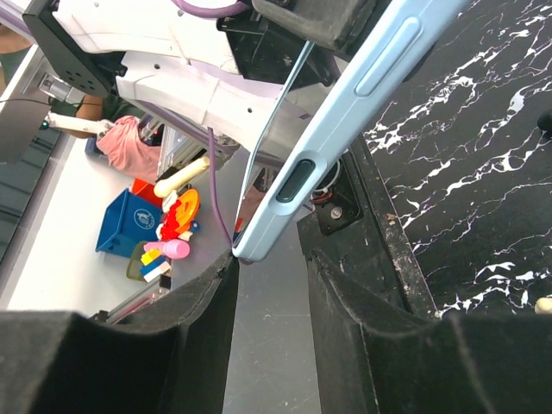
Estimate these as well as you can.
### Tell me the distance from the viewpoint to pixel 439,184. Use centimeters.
about 40.7 centimeters

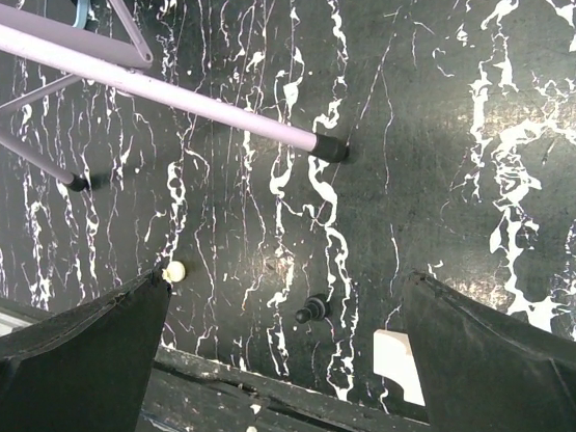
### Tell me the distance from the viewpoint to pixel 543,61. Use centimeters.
about 24.2 centimeters

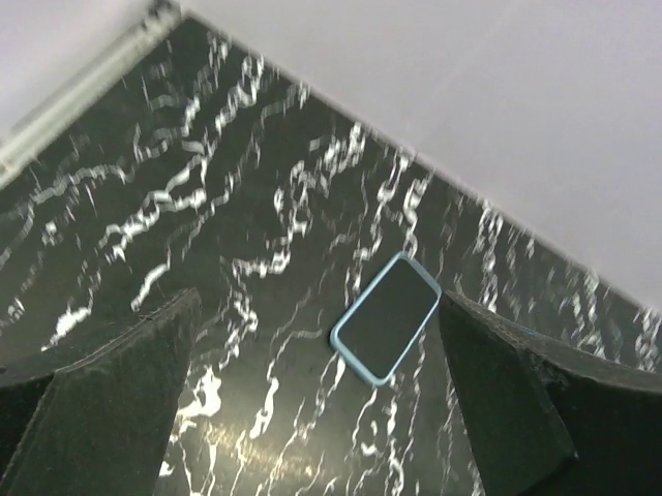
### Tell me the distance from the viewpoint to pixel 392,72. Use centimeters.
about 49.9 centimeters

